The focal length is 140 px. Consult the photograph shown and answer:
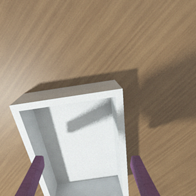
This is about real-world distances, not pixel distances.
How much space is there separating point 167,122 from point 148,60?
0.076 m

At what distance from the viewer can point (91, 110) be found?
14.5cm

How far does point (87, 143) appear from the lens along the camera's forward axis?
0.525 ft

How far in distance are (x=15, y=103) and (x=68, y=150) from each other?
8.4 cm

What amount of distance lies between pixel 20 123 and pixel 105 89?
78 millimetres

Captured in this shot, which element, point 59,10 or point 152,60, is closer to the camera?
point 59,10

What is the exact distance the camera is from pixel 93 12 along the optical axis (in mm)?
116

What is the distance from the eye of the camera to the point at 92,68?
0.434ft

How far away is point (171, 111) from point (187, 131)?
37 millimetres

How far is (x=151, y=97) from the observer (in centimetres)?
15.0

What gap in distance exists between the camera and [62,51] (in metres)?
0.124

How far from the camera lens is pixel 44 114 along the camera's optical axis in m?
0.141

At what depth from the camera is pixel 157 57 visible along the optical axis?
5.34 inches

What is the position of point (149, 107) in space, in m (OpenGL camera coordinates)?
(0.055, -0.010, -0.154)

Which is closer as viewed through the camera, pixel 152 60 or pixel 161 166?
pixel 152 60

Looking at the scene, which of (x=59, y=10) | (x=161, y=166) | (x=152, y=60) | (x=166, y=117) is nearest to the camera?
(x=59, y=10)

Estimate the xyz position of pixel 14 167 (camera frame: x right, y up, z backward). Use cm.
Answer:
(-10.4, -8.7, -16.7)
